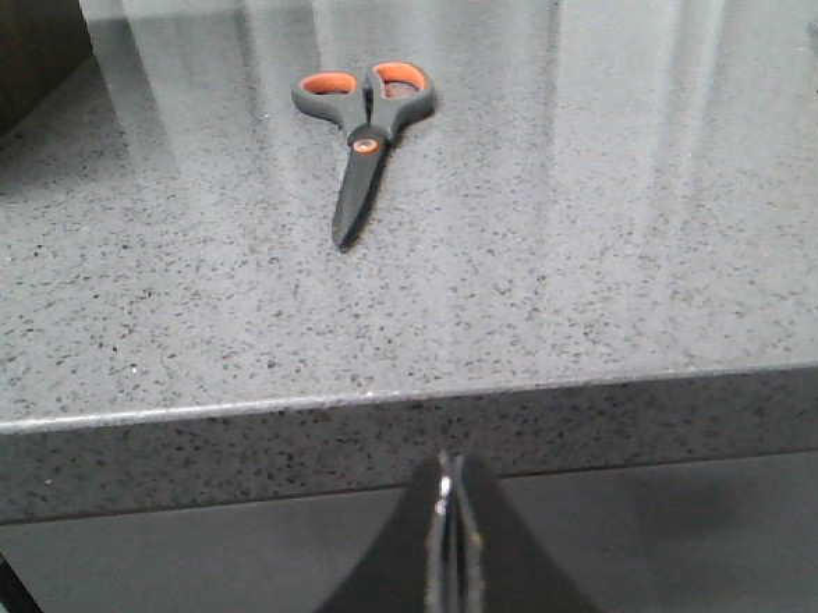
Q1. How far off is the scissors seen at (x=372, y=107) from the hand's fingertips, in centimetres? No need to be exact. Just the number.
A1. 29

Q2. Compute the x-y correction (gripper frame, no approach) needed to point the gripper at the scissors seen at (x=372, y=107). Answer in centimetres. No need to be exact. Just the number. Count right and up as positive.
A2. -4, 5

